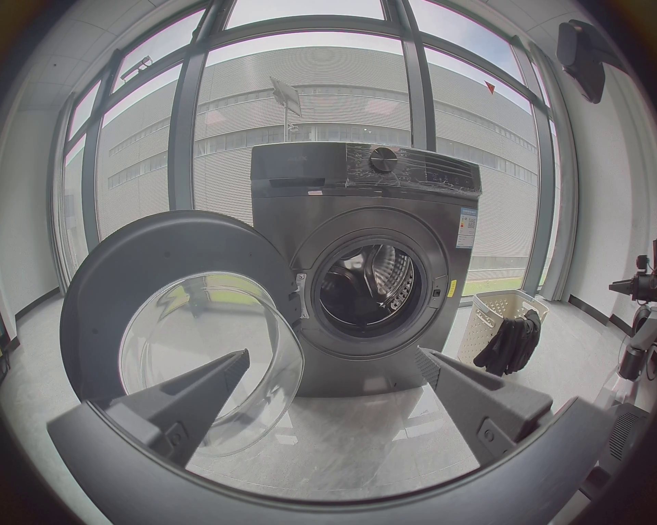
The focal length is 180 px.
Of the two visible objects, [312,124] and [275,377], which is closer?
[275,377]

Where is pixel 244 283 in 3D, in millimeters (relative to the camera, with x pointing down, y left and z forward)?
(37, 140, 279)

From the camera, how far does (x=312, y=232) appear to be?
0.406m

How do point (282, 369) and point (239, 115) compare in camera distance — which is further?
point (239, 115)

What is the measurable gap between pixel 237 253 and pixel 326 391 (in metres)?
0.612

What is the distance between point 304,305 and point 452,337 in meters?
0.993

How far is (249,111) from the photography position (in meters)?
0.846

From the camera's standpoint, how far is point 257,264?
0.299 meters

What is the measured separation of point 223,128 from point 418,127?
1.204 m

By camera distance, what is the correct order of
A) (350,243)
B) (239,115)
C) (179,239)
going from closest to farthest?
(179,239)
(350,243)
(239,115)

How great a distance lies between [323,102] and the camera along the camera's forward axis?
83.7 centimetres

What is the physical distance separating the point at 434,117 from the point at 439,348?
116.2 cm

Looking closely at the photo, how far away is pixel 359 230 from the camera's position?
0.411m

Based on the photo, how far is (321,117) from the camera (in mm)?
869

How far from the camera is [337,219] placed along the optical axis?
39.8 cm

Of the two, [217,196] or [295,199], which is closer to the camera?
[295,199]

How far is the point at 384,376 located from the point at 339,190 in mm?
633

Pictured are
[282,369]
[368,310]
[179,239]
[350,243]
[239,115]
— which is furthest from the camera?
[239,115]

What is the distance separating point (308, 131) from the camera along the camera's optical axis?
898 millimetres

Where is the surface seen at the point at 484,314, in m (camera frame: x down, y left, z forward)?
(0.223, -0.656, 0.575)

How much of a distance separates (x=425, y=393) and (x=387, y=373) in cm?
25.5

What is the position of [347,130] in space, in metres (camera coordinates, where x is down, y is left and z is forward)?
(-0.776, -0.115, 0.899)

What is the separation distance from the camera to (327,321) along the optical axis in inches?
19.16
